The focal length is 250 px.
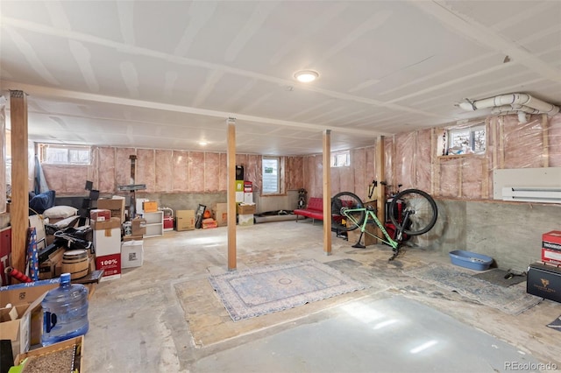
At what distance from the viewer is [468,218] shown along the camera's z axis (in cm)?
429

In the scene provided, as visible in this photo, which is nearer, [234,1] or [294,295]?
[234,1]

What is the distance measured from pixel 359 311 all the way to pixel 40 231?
429cm

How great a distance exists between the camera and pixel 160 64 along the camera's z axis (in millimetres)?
2141

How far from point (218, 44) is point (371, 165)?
19.7 ft

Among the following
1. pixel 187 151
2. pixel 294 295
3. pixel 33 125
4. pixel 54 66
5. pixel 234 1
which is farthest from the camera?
pixel 187 151

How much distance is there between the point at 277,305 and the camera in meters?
2.75

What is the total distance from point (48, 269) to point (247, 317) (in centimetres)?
249

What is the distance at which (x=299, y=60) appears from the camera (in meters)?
2.09

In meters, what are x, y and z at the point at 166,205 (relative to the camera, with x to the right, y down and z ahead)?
(-3.28, 0.54, 7.37)

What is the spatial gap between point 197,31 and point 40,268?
326 centimetres

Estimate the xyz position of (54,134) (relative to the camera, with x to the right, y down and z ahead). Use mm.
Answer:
(-4492, -1038, 5074)

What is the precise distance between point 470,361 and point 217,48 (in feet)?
9.77

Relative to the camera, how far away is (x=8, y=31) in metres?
1.66

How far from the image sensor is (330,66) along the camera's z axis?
7.18ft

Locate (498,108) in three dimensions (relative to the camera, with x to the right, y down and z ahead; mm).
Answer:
(2775, -999, 3248)

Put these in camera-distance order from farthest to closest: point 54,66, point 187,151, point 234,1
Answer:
point 187,151, point 54,66, point 234,1

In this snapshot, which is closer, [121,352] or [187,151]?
[121,352]

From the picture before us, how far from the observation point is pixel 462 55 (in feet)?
6.57

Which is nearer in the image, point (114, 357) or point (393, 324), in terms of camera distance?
point (114, 357)

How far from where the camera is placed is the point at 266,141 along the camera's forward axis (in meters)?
6.07

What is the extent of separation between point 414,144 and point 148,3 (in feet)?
16.3

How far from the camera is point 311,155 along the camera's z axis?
9172mm
